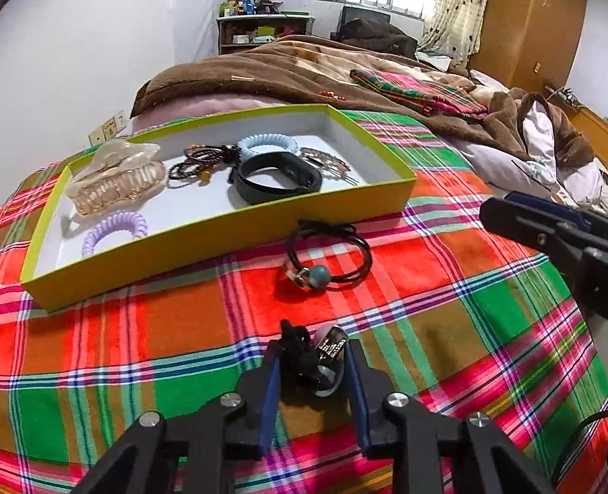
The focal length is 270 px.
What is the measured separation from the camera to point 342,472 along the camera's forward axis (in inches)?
3.34

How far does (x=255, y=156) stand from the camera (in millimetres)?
208

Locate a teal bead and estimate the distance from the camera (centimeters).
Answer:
[319,276], 14.4 centimeters

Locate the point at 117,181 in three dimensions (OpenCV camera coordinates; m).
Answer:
(-0.138, -0.053, 0.166)

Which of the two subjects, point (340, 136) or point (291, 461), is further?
point (340, 136)

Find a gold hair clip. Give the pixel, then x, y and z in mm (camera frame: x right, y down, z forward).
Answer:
[326, 161], at (19, -77, 237)

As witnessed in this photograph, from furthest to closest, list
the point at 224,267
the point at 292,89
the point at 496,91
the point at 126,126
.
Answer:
the point at 126,126, the point at 496,91, the point at 292,89, the point at 224,267

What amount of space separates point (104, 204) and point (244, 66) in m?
0.428

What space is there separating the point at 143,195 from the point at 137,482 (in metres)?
0.200

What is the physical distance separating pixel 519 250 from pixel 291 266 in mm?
204

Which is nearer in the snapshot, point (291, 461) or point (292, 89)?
point (291, 461)

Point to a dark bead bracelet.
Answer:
(201,162)

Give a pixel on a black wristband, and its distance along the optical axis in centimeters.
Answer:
(276,178), 21.4 centimeters

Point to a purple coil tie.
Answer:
[114,232]

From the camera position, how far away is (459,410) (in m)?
0.105

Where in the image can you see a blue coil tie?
(268, 145)

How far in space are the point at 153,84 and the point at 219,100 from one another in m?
0.161

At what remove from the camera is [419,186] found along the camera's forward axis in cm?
23.3

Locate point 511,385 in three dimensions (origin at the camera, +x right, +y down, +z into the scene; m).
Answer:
(0.125, 0.079, 0.112)

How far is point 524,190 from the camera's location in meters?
0.473

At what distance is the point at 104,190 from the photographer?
0.165 metres

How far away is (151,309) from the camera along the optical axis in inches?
5.21

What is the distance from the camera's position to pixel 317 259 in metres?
0.164
